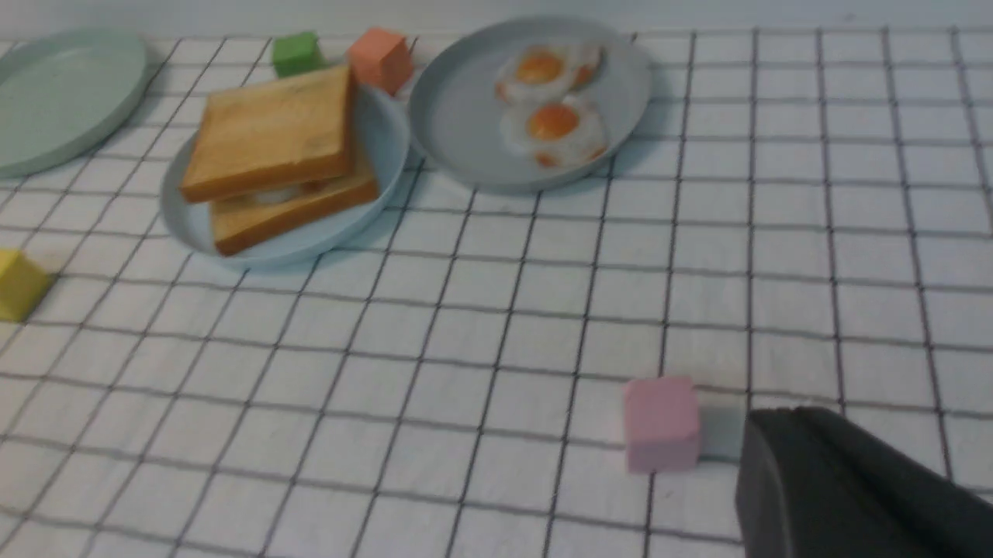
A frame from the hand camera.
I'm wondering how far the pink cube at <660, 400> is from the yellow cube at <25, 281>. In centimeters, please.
roughly 44.0 cm
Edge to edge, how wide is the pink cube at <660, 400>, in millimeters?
Probably around 36 mm.
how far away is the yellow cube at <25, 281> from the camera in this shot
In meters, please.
Its depth is about 0.493 m.
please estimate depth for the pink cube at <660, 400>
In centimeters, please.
That's 35.5 cm.
